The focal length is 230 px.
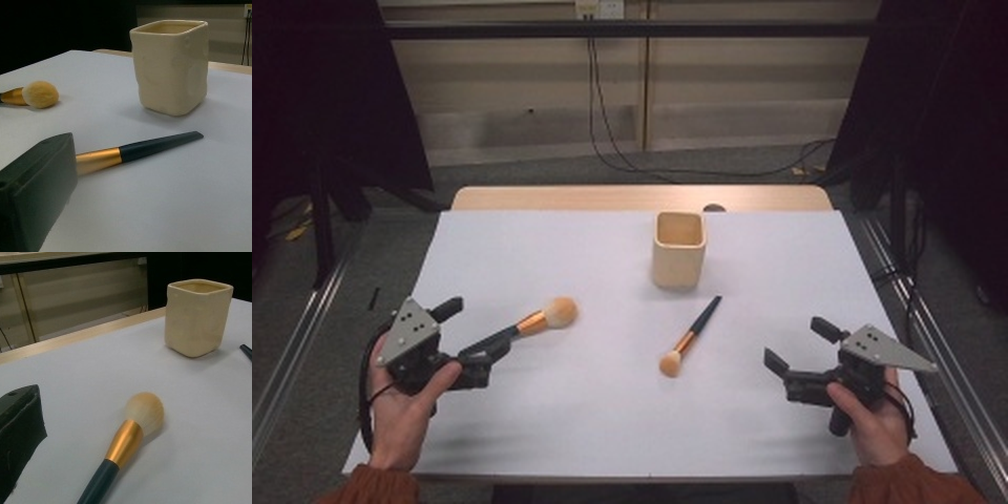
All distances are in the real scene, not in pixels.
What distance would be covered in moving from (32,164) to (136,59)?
243 millimetres

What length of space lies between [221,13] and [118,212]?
1.472 metres

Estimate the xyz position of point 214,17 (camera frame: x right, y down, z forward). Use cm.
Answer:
(55.1, -68.0, 134.6)

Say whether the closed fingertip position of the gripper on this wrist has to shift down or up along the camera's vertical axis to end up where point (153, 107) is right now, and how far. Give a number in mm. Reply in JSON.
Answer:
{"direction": "up", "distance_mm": 32}

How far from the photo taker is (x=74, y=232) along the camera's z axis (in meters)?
0.189

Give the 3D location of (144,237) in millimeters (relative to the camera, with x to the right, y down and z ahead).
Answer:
(14, 84, 171)

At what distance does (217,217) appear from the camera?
171mm

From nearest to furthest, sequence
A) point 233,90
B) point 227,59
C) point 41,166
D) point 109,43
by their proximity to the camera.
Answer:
1. point 41,166
2. point 233,90
3. point 109,43
4. point 227,59

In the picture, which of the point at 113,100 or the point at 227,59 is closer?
the point at 113,100

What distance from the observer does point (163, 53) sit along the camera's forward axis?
0.256 m

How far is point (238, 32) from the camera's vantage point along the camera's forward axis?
1298 mm

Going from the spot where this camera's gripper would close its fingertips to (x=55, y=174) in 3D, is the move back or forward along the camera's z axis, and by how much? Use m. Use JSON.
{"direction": "back", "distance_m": 0.032}

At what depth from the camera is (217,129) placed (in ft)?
0.864

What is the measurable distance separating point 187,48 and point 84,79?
0.274m

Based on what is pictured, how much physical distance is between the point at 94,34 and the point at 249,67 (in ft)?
2.974

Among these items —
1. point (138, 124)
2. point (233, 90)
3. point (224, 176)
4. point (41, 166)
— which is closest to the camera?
point (41, 166)

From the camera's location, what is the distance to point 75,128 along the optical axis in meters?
0.324

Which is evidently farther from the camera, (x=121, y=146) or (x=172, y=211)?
(x=121, y=146)

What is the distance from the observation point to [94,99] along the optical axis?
39.2 centimetres

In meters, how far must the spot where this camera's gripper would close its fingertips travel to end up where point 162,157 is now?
0.135

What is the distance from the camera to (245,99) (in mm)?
311

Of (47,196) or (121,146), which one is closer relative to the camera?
(47,196)

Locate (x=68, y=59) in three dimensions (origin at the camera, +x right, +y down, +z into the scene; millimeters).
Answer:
(-145, -174, 625)

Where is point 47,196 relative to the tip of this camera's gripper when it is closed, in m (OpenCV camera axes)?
(-0.051, 0.015, -0.035)

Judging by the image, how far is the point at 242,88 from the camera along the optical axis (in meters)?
0.341

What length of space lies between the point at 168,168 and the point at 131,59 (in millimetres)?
382

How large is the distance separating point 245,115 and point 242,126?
0.026m
